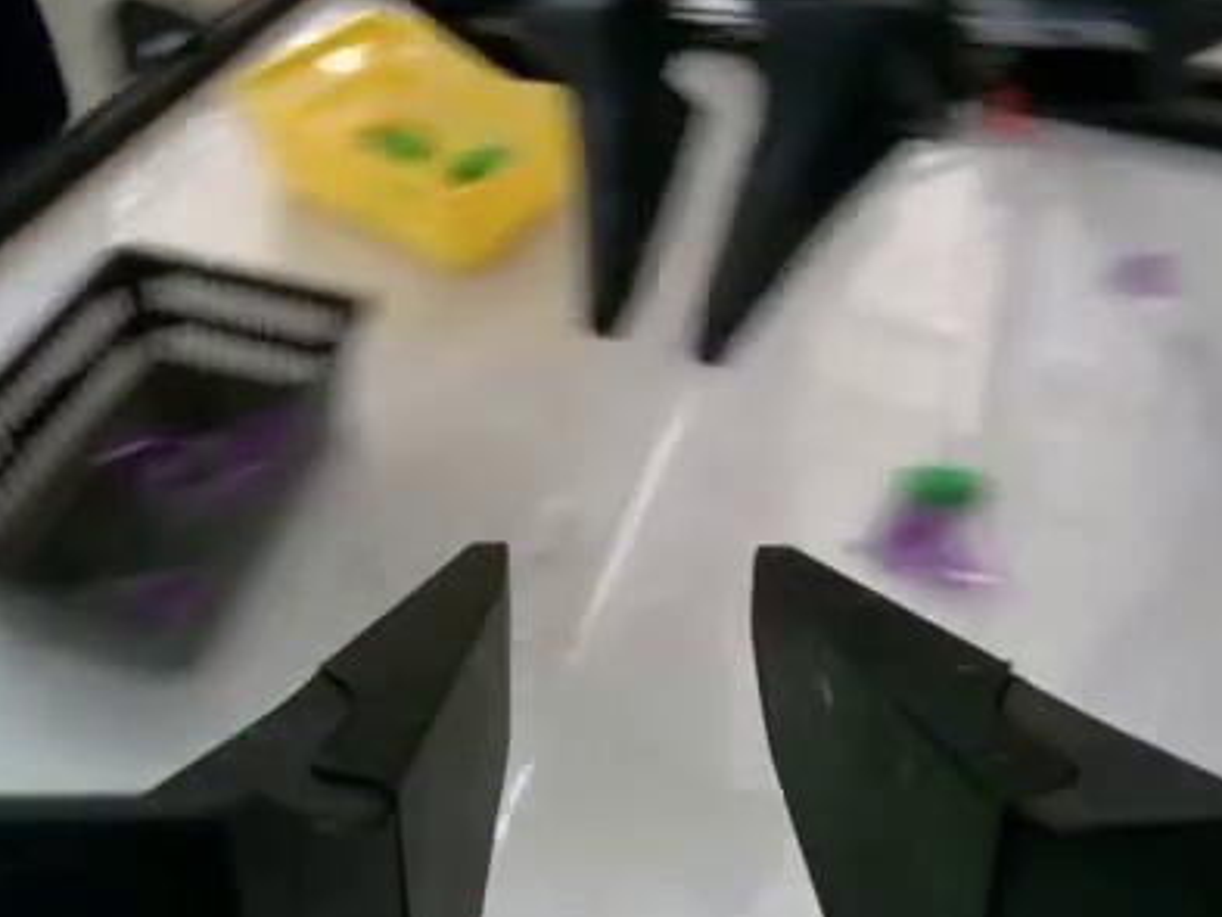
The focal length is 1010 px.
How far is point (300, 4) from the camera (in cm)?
66.7
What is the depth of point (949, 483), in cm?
38.8
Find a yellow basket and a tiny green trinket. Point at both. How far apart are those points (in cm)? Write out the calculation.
Yellow basket: at (449, 191), depth ~ 43.4 cm
Tiny green trinket: at (940, 486), depth ~ 39.0 cm
Difference in the image plane ~ 23.1 cm
Depth difference = 43.4 - 39.0 = 4.4 cm
Total distance = sqrt(difference in the image plane**2 + depth difference**2) = sqrt(23.1**2 + 4.4**2) = 23.5 cm
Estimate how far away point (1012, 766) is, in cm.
6.2
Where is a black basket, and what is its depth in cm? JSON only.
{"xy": [94, 492], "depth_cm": 37.7}
